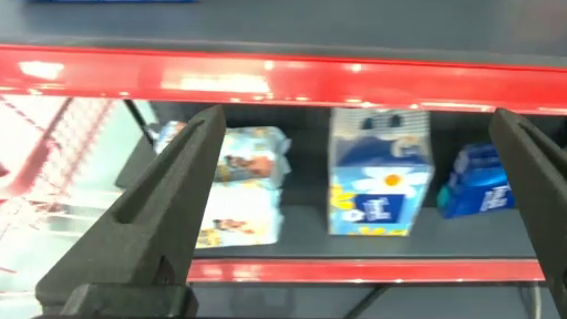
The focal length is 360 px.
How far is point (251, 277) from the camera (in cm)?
61.7
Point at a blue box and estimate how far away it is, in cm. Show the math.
Position in the image: (380, 165)
Opposite edges: (330, 172), (432, 172)
Size in pixels = 432 - 330 = 102 px
Real size ≈ 14.2 cm
Depth = focal length * real size / size in pixels = 360 * 14.2 / 102 = 50.1 cm
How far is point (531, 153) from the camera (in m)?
0.104
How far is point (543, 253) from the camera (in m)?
0.098
